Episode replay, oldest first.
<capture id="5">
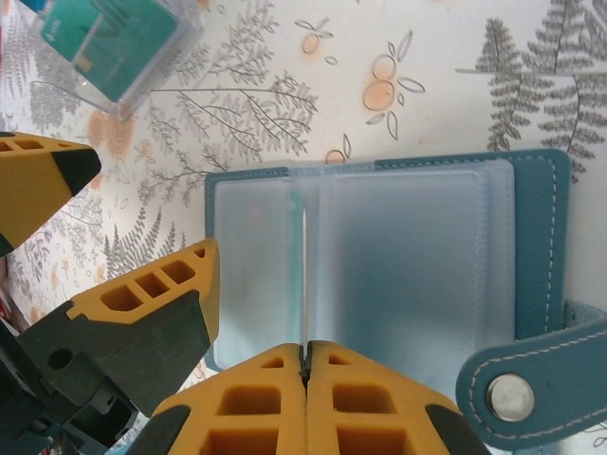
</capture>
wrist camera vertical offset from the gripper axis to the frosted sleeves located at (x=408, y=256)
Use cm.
0.7 cm up

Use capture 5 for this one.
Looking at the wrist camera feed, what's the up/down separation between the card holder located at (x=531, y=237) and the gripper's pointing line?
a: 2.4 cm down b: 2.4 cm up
b: 2.4 cm up

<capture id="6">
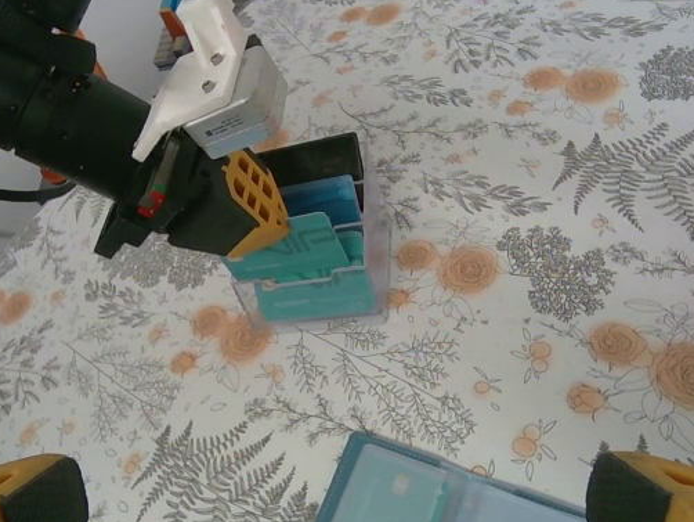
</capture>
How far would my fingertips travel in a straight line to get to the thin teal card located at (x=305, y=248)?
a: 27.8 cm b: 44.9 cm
a: 27.8 cm

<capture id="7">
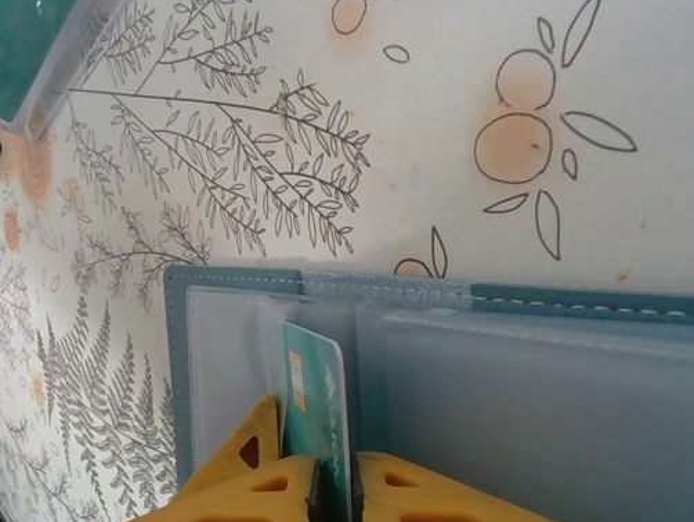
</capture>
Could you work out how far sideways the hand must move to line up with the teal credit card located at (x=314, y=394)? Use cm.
0.4 cm left

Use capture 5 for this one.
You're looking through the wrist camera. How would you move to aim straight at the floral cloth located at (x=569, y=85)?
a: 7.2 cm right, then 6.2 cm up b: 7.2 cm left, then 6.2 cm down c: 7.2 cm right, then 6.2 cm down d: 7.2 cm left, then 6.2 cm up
a: 7.2 cm right, then 6.2 cm up

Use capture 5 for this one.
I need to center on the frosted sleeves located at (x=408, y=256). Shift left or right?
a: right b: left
a: right

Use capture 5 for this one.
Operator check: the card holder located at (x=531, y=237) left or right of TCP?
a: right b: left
a: right

